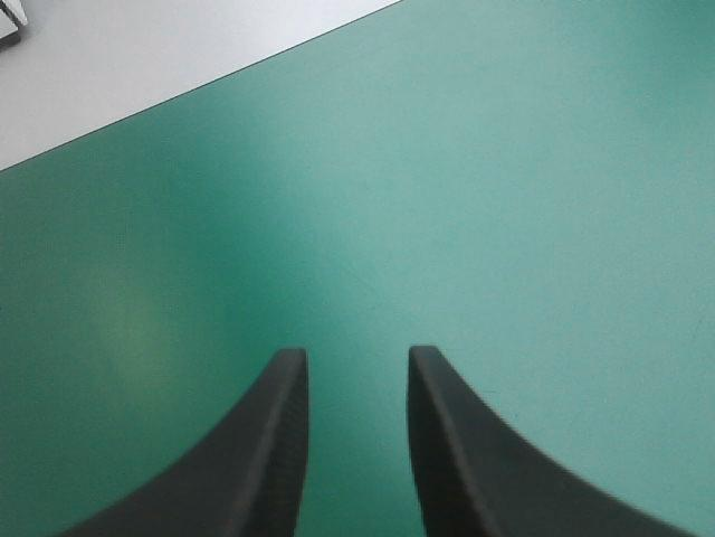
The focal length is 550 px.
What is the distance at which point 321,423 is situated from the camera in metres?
0.443

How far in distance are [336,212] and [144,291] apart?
0.195 meters

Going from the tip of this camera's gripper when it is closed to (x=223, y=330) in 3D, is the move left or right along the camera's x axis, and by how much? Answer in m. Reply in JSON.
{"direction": "left", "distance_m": 0.116}

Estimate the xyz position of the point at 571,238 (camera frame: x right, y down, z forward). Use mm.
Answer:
(187, -2, 475)

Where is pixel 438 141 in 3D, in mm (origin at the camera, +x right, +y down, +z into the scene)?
(84, -98, 543)

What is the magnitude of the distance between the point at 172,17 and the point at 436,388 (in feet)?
2.290

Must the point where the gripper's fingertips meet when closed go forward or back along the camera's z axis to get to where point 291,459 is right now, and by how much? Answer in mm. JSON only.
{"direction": "back", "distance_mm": 24}

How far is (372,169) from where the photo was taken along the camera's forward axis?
1.774ft

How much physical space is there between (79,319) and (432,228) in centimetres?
33.8

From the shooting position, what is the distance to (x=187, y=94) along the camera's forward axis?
0.624 meters

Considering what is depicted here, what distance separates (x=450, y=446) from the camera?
78 millimetres

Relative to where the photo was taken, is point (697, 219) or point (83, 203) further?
point (83, 203)

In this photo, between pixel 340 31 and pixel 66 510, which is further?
pixel 340 31

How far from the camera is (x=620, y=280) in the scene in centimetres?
45.3

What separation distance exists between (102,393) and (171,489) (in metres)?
0.470

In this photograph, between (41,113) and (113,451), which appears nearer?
(113,451)

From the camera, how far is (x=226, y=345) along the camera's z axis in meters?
0.485

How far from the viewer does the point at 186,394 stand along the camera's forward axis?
472 mm

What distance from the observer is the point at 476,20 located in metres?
0.602

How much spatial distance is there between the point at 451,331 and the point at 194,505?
1.335ft

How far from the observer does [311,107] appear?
58.7 cm

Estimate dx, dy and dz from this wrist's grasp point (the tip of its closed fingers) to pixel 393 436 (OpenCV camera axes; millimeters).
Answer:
(30, 121, 310)

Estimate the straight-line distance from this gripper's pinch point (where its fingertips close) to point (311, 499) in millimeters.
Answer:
344

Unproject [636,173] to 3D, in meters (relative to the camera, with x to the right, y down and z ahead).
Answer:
(0.251, -0.059, 0.493)
